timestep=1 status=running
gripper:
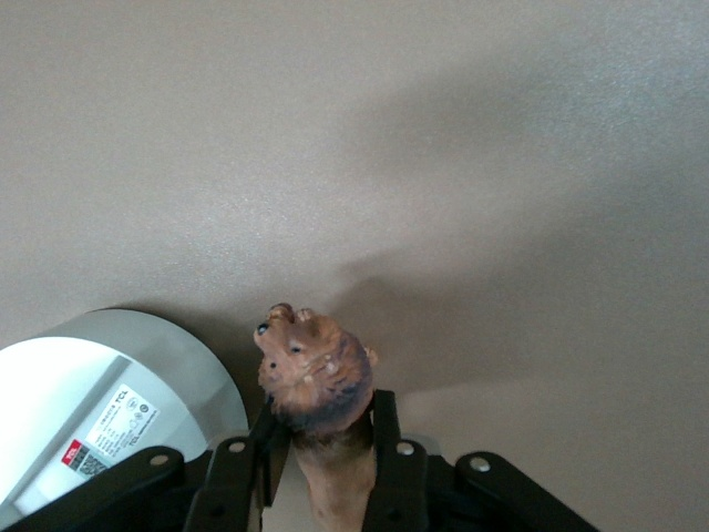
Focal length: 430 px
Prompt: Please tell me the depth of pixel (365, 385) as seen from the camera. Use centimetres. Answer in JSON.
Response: {"estimate_cm": 12.8}

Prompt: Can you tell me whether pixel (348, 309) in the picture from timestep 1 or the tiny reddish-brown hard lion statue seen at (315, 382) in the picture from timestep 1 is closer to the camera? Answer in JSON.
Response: {"estimate": "tiny reddish-brown hard lion statue seen at (315, 382) in the picture from timestep 1"}

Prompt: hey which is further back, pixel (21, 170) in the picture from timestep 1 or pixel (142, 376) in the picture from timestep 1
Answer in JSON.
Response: {"estimate": "pixel (21, 170) in the picture from timestep 1"}

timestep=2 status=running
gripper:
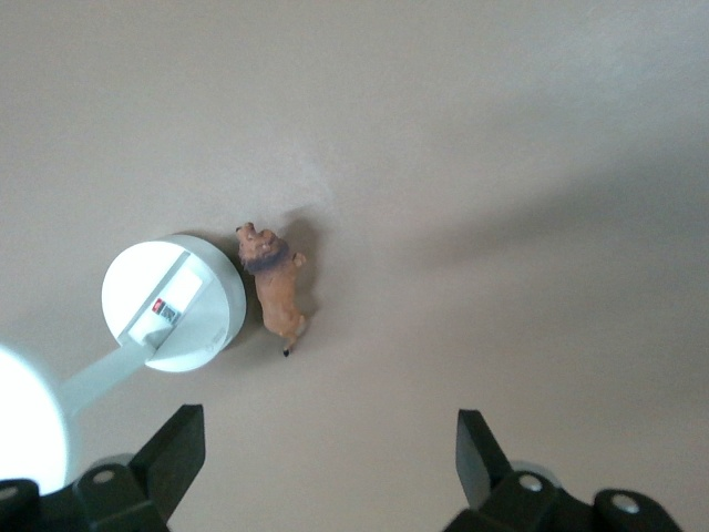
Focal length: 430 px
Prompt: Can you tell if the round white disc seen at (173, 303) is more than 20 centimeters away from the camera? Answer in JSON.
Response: {"estimate": true}

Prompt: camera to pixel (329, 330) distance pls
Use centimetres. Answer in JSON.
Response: {"estimate_cm": 38.7}

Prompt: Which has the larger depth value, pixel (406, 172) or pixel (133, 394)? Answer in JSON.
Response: {"estimate": "pixel (133, 394)"}

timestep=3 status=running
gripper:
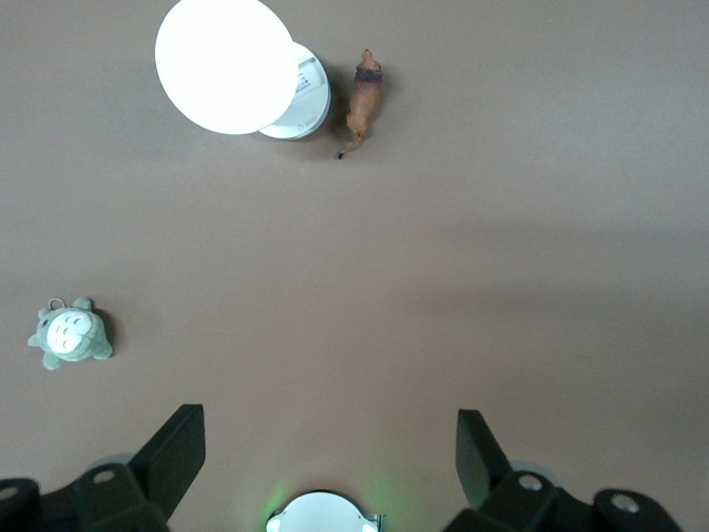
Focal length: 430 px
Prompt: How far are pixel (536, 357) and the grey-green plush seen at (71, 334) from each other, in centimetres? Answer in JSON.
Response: {"estimate_cm": 68.3}

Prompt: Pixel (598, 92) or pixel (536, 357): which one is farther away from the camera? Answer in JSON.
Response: {"estimate": "pixel (536, 357)"}

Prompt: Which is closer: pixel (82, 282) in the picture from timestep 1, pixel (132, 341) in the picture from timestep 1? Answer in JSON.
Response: {"estimate": "pixel (132, 341) in the picture from timestep 1"}

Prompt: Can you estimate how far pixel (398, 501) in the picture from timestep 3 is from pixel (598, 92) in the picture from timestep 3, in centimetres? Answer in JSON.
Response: {"estimate_cm": 69.3}

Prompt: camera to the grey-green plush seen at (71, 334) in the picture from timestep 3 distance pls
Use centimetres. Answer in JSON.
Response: {"estimate_cm": 60.5}

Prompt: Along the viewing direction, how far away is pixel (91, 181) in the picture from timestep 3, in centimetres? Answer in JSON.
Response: {"estimate_cm": 61.0}

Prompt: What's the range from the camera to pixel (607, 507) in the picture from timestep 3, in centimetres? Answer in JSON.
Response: {"estimate_cm": 9.4}

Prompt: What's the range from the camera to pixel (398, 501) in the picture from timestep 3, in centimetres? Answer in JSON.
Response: {"estimate_cm": 72.3}

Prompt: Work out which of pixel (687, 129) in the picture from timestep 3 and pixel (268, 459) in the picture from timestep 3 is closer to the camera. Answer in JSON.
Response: {"estimate": "pixel (687, 129) in the picture from timestep 3"}

